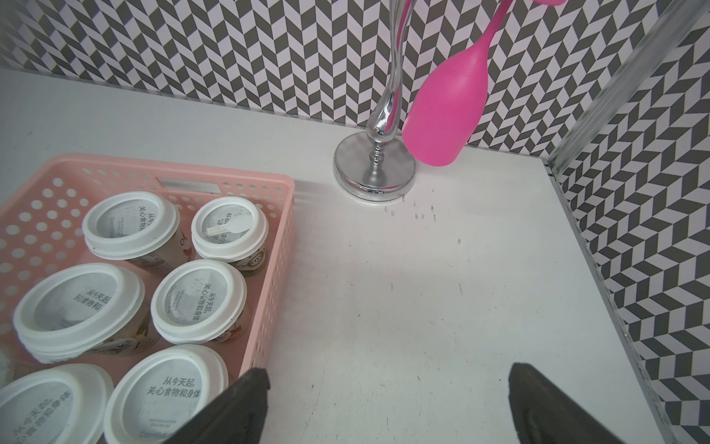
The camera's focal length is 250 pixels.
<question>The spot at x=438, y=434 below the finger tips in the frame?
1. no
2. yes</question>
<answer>2.</answer>
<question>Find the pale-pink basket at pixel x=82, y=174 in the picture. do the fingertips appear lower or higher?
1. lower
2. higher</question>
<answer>1.</answer>
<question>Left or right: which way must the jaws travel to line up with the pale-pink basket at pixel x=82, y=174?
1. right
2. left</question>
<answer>2.</answer>
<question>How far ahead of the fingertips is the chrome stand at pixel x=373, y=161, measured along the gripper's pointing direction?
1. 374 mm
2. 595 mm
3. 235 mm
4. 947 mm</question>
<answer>1.</answer>
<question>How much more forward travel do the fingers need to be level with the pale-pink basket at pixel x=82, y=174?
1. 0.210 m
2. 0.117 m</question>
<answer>1.</answer>
